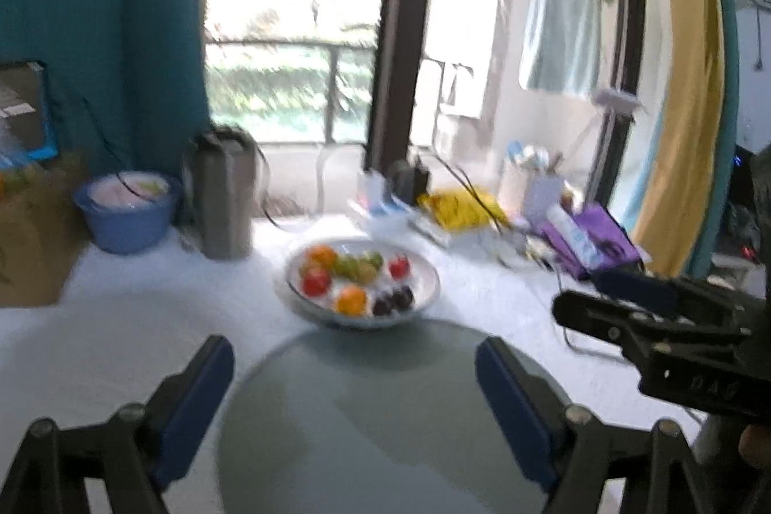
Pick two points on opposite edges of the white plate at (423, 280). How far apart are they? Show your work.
Real span: about 17.2 cm
Opposite edges: (287, 283), (439, 283)
Apparent span = 439 - 287 = 152 px
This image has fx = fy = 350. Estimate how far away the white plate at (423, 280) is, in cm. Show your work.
Depth = focal length * real span / apparent span = 350 * 17.2 / 152 = 39.6 cm
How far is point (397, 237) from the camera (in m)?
0.562
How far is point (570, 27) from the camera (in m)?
1.253
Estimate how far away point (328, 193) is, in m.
2.076
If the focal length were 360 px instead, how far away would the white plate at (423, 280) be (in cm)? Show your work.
Depth = focal length * real span / apparent span = 360 * 17.2 / 152 = 40.7 cm
